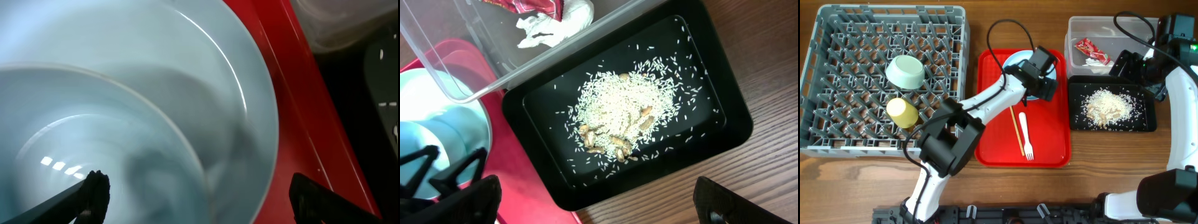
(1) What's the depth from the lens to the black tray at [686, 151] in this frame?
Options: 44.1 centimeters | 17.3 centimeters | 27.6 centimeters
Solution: 27.6 centimeters
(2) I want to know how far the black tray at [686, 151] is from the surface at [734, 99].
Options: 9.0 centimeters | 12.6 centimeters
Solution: 9.0 centimeters
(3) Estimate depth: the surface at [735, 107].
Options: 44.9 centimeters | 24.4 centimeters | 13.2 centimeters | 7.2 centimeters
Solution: 24.4 centimeters
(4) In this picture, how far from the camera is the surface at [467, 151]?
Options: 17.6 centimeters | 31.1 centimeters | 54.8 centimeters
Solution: 31.1 centimeters
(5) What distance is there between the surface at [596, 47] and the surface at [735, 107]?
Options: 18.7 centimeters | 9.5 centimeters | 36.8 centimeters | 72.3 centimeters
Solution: 18.7 centimeters
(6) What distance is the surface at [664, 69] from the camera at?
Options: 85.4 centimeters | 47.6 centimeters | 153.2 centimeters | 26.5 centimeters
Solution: 26.5 centimeters
